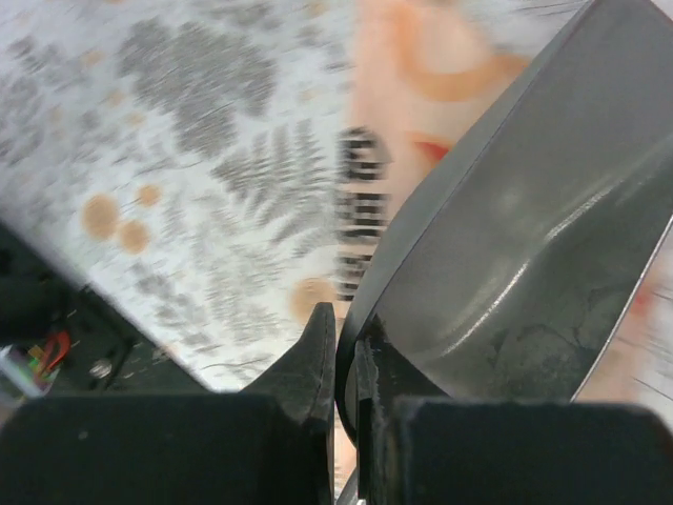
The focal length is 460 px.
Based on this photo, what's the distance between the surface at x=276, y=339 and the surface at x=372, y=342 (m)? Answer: approx. 0.264 metres
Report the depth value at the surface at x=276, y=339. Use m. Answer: approx. 0.359 metres
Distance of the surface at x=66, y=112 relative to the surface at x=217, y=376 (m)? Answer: approx. 0.276 metres
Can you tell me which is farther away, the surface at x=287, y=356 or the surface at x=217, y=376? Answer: the surface at x=217, y=376
